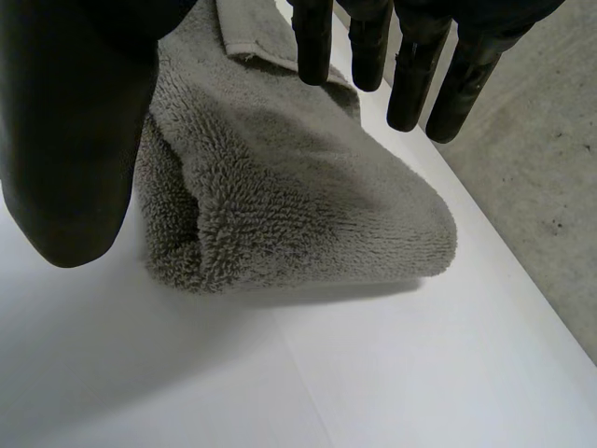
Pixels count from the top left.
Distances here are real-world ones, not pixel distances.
Input: Kindly provide the distance between the spot at pixel column 592, row 211 and the spot at pixel column 346, row 30.
Output: about 0.547 meters
Input: Estimate depth: the spot at pixel column 509, row 52.
Output: about 0.579 meters
Input: what depth is the spot at pixel column 469, row 118 at
Output: about 0.622 meters
Input: From where the camera stands, is the spot at pixel column 592, row 211 or the spot at pixel column 467, row 270 closer?
Output: the spot at pixel column 467, row 270
Input: What's the depth of the spot at pixel column 346, row 30 in this frame?
Output: about 0.752 meters
Input: For this image, determine the depth of the spot at pixel column 468, row 182.
Output: about 0.629 meters
Input: How far off is the spot at pixel column 488, row 231 from whoever took this picture?
Output: about 0.570 meters
